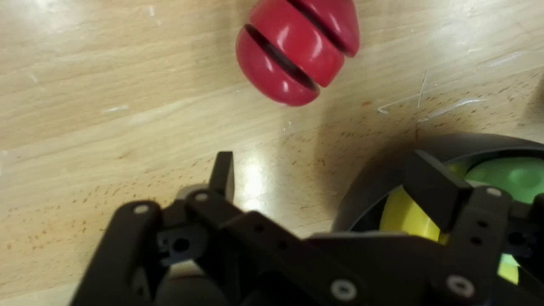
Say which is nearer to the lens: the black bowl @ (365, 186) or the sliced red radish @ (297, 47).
the sliced red radish

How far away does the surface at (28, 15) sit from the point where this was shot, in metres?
0.169 m

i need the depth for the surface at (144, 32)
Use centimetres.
17.4 cm

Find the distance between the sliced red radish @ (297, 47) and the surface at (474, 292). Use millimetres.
108 mm

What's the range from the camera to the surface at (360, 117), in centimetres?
20.2 cm

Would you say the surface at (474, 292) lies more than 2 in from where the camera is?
yes

